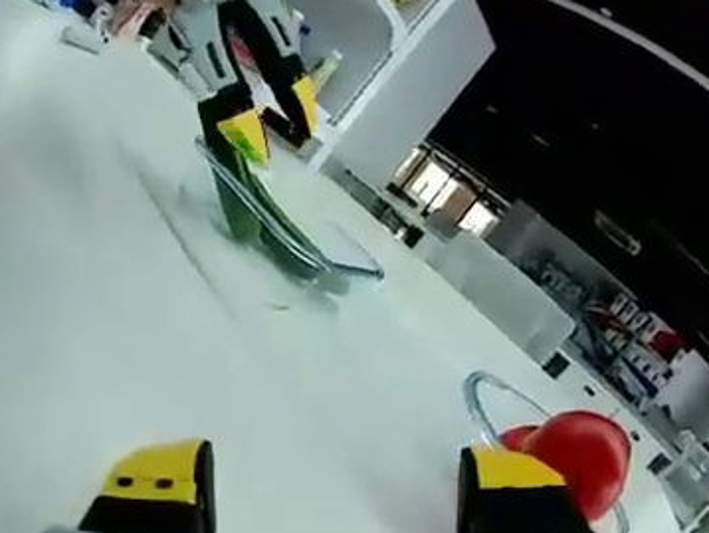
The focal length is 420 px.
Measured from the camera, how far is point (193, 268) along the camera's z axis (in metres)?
0.281

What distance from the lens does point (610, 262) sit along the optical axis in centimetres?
522.3

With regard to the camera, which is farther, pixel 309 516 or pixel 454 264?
pixel 454 264

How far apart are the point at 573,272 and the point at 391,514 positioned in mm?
6489

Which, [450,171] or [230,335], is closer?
[230,335]

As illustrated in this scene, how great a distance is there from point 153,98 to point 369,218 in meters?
0.660

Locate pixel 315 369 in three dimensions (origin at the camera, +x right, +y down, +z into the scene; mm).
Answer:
(-26, 72, 284)

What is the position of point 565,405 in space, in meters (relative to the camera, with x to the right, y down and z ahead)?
(0.449, 0.300, 0.778)

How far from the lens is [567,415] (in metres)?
0.208

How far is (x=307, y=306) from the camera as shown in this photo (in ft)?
1.202

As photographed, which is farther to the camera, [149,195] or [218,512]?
[149,195]

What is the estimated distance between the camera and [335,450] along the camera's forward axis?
0.718ft

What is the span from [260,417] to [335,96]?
1.171 meters

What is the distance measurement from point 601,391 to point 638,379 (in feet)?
16.407

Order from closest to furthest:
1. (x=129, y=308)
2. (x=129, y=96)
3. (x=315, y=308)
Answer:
(x=129, y=308)
(x=315, y=308)
(x=129, y=96)

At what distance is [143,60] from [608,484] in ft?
4.185

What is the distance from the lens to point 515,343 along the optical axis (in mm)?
1067

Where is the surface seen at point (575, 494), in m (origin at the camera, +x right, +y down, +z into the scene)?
(0.113, 0.118, 0.170)

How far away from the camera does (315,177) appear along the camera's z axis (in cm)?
111.3

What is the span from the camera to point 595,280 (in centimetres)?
566.9

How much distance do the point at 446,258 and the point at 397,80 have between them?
7.001ft

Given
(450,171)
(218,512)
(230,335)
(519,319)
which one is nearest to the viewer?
(218,512)

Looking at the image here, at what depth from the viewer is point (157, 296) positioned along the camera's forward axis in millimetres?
226
